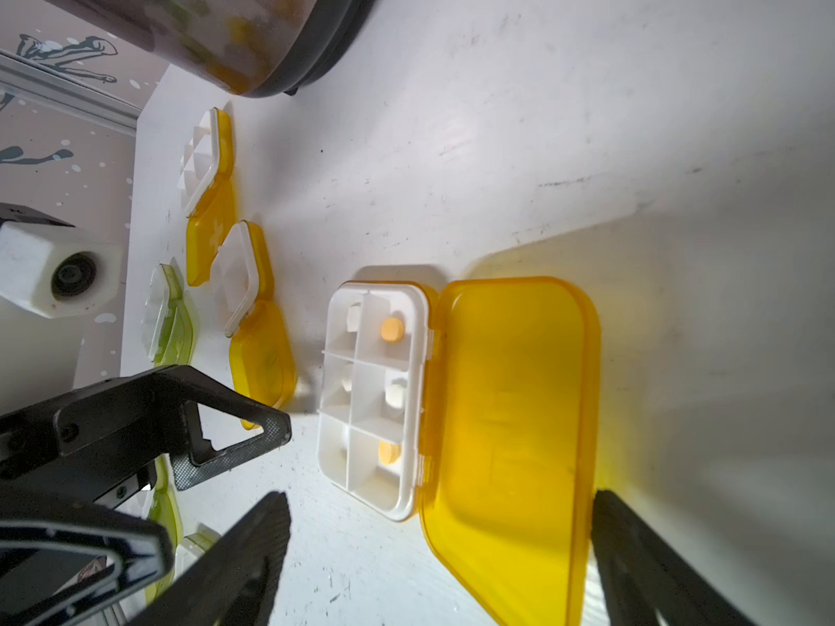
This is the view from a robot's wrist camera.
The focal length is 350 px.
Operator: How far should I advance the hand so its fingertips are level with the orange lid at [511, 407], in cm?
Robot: 3.5 centimeters.
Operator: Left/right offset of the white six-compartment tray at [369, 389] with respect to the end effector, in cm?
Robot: Left 3.4 centimeters.
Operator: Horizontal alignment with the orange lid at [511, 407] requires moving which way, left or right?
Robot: Right.
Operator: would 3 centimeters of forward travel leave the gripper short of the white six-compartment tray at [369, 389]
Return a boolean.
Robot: True
